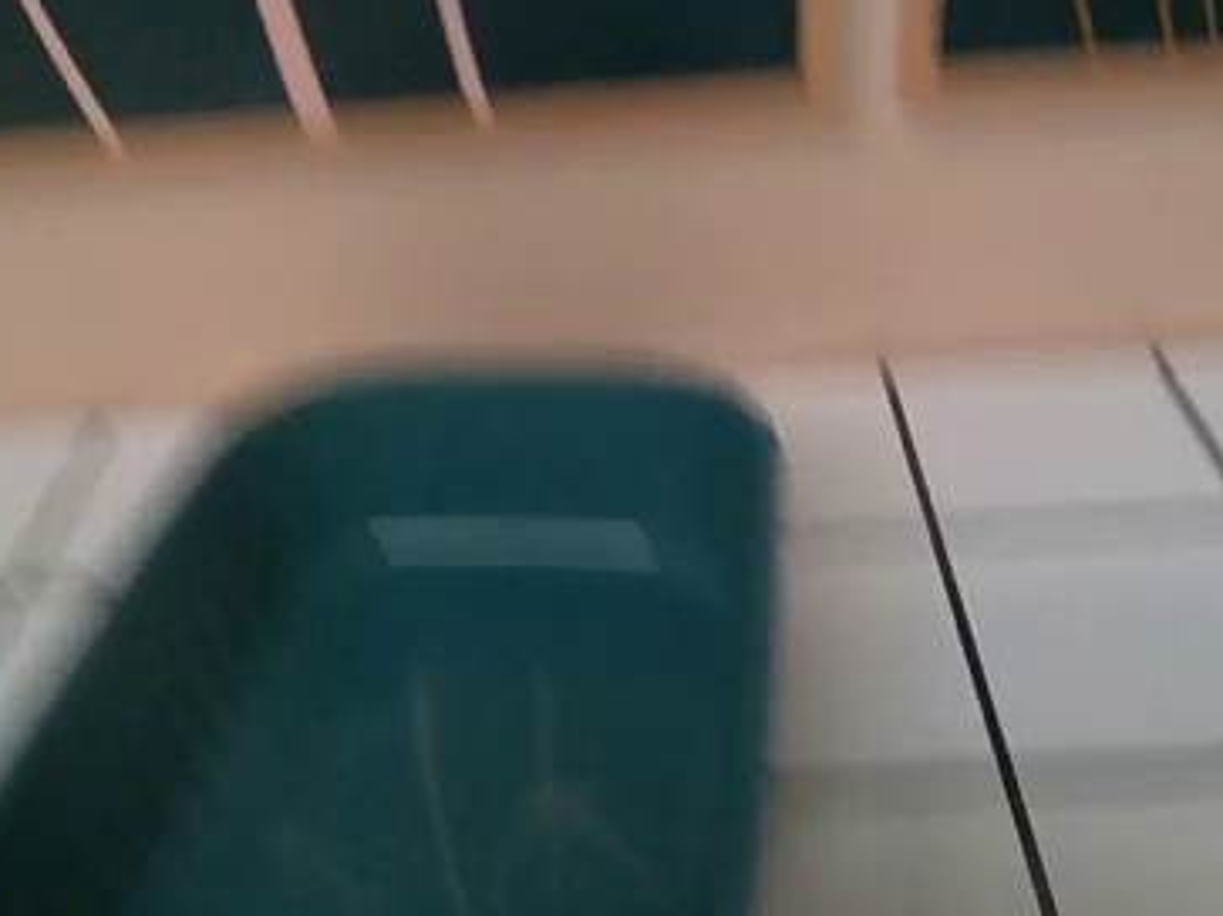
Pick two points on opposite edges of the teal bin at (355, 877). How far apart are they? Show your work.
Physical span ≈ 16.1 cm
Edges: (5, 783), (755, 832)
Span in pixels = √((755 − 5)² + (832 − 783)²) = 752 px
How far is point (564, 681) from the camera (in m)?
0.38
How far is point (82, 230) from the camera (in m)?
0.47
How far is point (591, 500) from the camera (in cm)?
41.6
